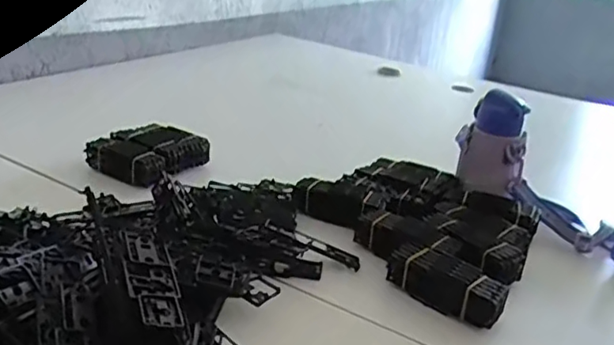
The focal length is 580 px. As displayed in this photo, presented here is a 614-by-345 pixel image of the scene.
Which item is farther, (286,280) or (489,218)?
(489,218)

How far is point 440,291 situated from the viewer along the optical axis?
2.081 feet

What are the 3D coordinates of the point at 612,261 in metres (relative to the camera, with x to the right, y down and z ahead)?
(0.410, 0.120, 0.783)

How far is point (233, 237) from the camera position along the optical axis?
67.9 cm

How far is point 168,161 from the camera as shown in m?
0.866

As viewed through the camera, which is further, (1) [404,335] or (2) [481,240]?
(2) [481,240]

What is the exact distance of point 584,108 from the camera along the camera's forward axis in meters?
1.962

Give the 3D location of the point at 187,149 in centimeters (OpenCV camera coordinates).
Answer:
(-18.5, -3.5, 89.7)

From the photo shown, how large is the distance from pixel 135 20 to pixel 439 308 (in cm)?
119.2

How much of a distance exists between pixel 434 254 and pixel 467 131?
34.0 cm

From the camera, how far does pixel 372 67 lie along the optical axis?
68.24 inches

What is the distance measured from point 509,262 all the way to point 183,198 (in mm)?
404

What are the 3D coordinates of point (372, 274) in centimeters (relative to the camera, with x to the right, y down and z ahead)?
(7.7, 12.1, 69.0)

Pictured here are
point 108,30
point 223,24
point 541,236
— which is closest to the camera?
point 541,236

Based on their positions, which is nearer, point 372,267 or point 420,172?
point 372,267

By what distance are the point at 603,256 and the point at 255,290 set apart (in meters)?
0.518

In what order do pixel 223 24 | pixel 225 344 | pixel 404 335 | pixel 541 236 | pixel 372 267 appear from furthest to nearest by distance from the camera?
pixel 223 24 > pixel 541 236 > pixel 372 267 > pixel 404 335 > pixel 225 344

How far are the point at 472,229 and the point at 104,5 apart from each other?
1.122 meters

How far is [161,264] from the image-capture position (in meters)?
0.531

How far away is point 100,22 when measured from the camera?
143.3 cm

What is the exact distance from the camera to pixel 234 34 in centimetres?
191.6

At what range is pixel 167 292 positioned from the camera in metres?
0.504

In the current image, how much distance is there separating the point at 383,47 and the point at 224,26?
4.002 ft
